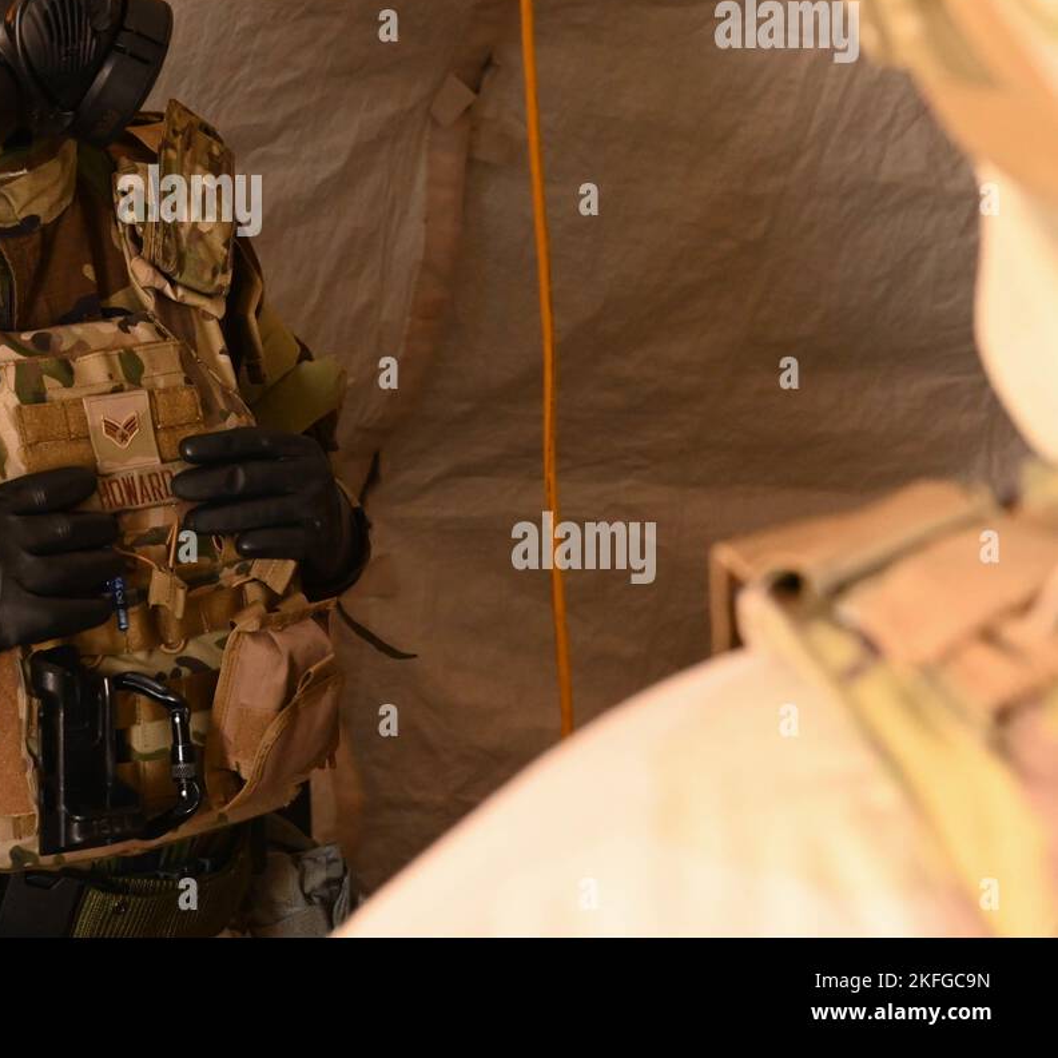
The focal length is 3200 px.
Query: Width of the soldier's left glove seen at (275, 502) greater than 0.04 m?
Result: yes
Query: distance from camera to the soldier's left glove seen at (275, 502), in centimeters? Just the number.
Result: 231.9
